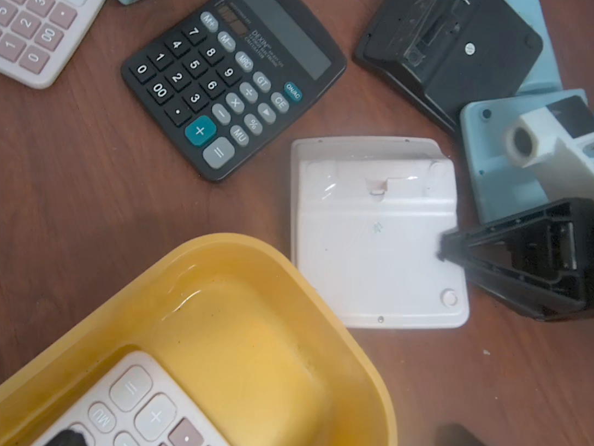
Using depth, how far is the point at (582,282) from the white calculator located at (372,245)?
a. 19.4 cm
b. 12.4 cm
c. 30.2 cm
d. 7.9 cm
b. 12.4 cm
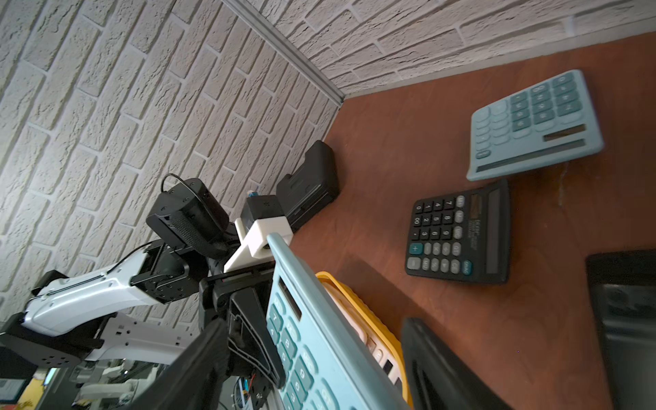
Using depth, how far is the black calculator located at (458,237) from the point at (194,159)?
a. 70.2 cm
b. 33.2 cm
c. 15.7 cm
a. 70.2 cm
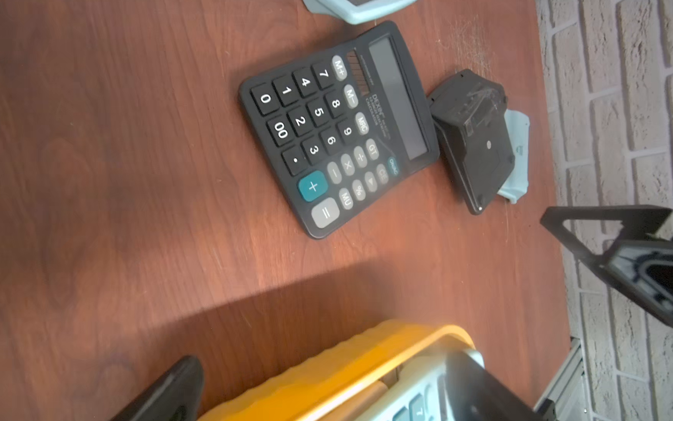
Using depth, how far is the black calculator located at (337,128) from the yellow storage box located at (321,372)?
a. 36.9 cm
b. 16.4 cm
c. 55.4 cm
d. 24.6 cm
b. 16.4 cm
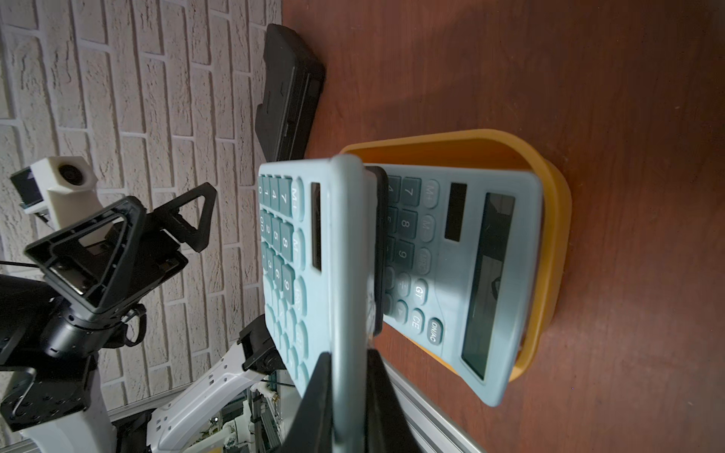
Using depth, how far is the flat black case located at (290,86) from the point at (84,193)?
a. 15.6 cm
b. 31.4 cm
b. 31.4 cm
